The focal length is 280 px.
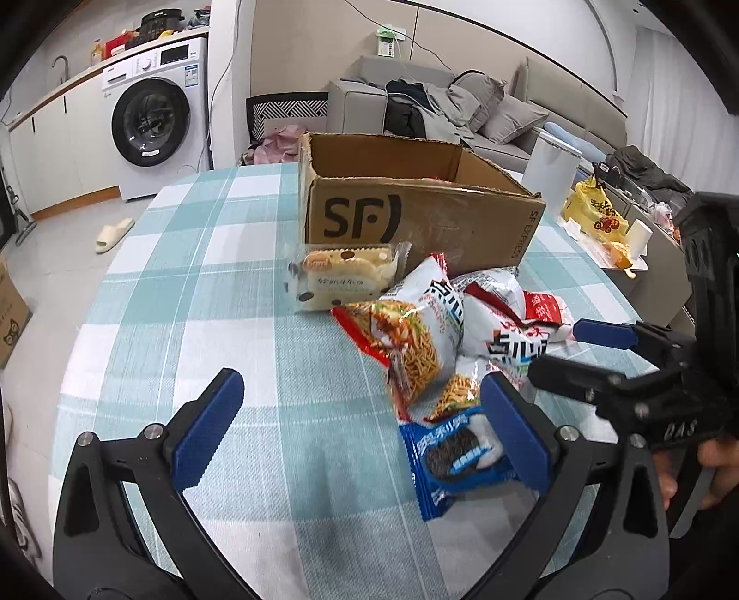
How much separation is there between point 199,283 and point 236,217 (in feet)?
0.404

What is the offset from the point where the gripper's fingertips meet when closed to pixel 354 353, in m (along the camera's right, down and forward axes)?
(-0.004, 0.013, 0.081)

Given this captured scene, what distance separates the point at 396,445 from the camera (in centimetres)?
16.2

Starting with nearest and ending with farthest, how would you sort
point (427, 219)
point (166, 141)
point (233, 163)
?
point (427, 219), point (166, 141), point (233, 163)

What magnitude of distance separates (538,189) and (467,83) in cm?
121.2

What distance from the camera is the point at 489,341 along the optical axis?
0.503ft

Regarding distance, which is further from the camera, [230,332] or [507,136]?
[507,136]

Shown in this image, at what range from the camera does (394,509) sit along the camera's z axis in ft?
0.426

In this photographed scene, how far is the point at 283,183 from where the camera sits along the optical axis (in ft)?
1.361

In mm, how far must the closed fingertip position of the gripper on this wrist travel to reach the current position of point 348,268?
75

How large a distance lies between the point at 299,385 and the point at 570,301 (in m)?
0.324

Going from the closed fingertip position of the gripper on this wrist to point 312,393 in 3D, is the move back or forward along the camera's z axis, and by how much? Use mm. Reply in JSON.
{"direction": "forward", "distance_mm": 53}

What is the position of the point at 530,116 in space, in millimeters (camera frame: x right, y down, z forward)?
(1098, -1124, 1339)

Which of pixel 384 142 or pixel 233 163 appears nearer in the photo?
pixel 384 142

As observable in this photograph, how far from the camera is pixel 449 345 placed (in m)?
0.175

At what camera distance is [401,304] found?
6.42 inches

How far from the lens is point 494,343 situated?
15.1 cm

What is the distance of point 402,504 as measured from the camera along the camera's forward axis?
0.132 meters

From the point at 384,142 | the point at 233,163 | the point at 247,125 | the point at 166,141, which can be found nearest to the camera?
the point at 384,142

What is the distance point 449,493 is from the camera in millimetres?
125

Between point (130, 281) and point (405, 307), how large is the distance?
0.283 meters

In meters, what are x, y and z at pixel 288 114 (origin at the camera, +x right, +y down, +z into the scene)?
(-0.492, -1.206, 1.642)

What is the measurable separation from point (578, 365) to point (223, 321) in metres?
0.248

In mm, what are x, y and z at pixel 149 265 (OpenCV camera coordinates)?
(-236, -27, 254)

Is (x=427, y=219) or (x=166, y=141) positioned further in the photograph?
(x=166, y=141)

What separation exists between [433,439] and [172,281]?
0.269 m

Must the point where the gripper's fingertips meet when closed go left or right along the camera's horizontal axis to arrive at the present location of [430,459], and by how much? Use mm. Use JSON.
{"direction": "right", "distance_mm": 40}
